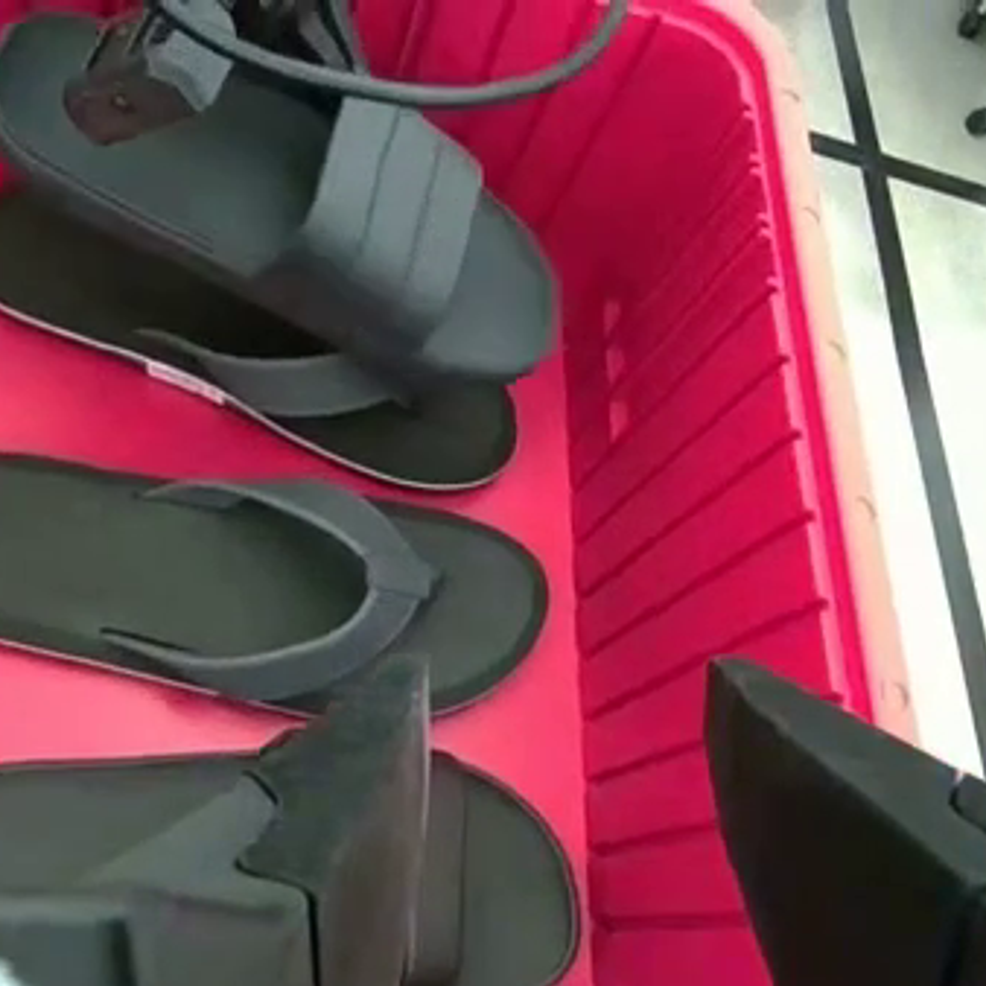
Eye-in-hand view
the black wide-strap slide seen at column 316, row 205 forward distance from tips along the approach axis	0.271 meters
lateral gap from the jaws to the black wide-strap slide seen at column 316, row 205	left 0.069 meters
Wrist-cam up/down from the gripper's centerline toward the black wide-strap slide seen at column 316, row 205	up
